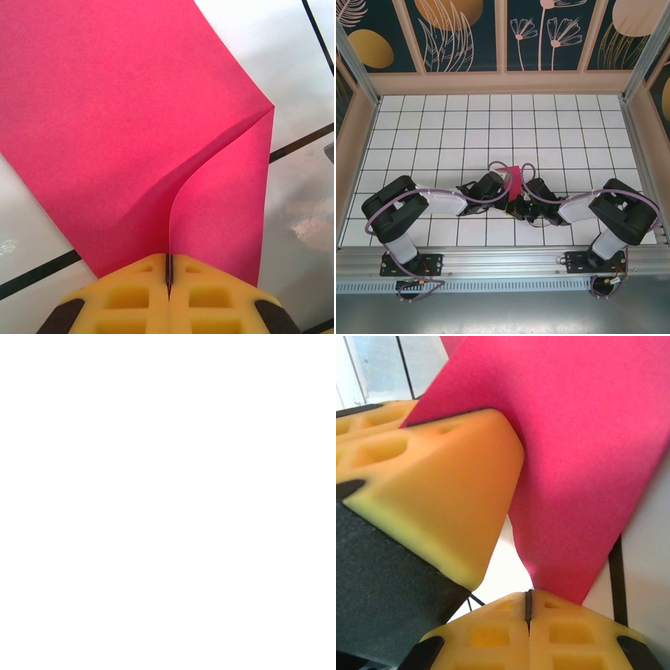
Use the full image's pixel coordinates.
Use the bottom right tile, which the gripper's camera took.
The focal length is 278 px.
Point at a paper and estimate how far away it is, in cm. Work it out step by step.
Pixel: (594, 439)
Endpoints: (450, 358), (653, 472)
Span in the image = sqrt((653 - 450)**2 + (472 - 358)**2) = 233 px
Actual span ~ 4.9 cm
Distance from the camera = focal length * actual span / span in the image = 278 * 4.9 / 233 = 5.8 cm
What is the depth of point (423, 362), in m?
0.107
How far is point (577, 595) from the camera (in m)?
0.078
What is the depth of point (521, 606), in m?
0.078
